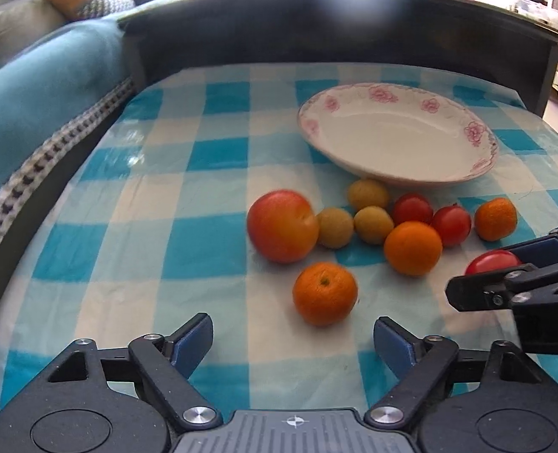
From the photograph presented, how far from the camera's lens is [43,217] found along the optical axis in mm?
225

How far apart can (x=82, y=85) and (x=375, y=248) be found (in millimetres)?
361

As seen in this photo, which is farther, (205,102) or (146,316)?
(205,102)

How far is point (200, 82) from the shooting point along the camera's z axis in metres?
0.364

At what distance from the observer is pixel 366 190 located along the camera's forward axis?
0.690 ft

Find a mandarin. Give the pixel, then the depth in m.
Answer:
(324, 294), 0.153 m

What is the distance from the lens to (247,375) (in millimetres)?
147

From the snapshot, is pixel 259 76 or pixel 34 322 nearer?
pixel 34 322

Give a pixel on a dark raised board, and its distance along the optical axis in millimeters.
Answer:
[338, 33], 337 millimeters

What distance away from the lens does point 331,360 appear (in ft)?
0.494

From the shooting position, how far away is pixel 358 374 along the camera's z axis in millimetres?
143

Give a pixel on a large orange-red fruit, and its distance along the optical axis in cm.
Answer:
(283, 226), 17.7 cm

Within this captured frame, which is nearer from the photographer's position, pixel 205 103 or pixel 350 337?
pixel 350 337

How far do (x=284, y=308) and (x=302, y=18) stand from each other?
33.3 cm

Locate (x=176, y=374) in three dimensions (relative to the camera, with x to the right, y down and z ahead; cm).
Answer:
(-2.9, 4.0, 7.6)

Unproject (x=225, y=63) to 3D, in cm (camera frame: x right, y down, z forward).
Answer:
(-7.0, -20.8, 36.2)

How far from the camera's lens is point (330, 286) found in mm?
155

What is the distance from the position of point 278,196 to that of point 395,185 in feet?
0.310

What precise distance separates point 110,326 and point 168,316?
0.039 metres

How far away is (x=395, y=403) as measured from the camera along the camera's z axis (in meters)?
0.061
